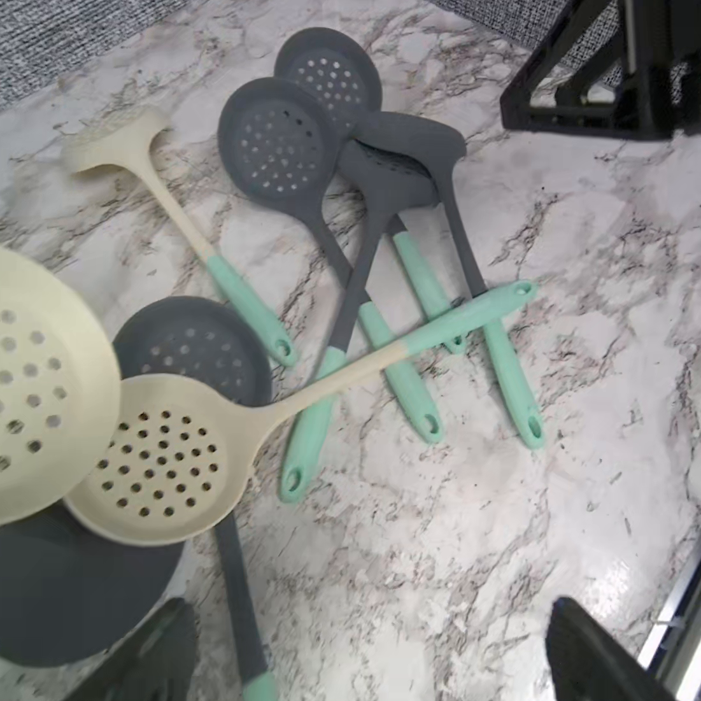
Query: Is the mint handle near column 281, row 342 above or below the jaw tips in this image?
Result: Above
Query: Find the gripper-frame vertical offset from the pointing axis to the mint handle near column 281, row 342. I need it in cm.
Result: Down by 3.4 cm
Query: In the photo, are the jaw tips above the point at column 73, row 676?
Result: Yes
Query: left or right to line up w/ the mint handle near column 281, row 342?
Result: Left
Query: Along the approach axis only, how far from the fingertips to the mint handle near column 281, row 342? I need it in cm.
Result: 22.9 cm
